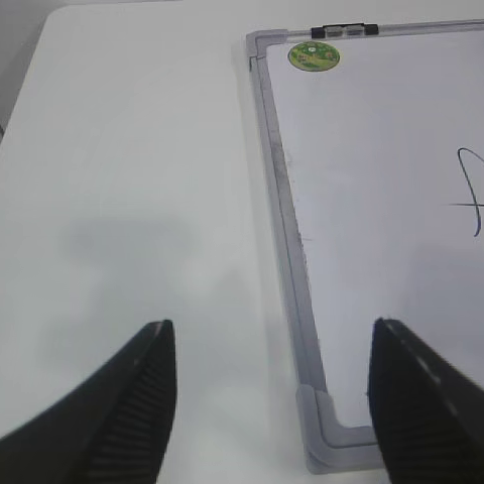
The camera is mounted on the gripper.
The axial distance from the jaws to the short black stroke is 27.4 cm.
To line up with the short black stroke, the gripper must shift right.
